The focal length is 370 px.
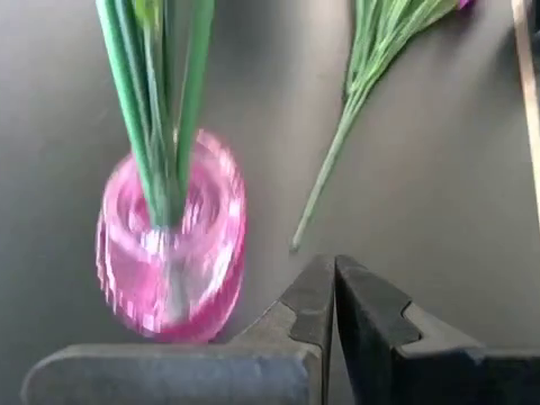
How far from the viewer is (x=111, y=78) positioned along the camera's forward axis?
21.1 centimetres

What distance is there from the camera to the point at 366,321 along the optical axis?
7.1 cm

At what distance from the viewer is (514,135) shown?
0.234m

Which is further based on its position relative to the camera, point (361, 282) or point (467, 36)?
point (467, 36)

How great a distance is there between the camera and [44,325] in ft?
0.515

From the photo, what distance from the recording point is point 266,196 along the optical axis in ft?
0.635

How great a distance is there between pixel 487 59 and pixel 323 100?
5.67 inches

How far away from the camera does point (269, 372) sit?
3.5cm

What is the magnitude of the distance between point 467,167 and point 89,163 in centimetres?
21.6

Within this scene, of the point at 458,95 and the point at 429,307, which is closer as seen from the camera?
the point at 429,307

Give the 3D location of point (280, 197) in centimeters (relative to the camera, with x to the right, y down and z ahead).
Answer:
(0.6, -0.3, 19.4)

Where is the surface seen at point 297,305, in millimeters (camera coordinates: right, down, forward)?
(6, 20, 71)

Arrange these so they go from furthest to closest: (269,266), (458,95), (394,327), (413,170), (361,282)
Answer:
(458,95) > (413,170) > (269,266) > (361,282) > (394,327)

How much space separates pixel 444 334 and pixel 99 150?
183 mm

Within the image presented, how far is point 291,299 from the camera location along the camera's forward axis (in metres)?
0.074

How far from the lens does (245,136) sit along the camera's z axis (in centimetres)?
20.7

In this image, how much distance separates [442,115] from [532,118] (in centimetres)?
6.6

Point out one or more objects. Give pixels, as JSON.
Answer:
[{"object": "pink vase", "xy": [171, 253]}]
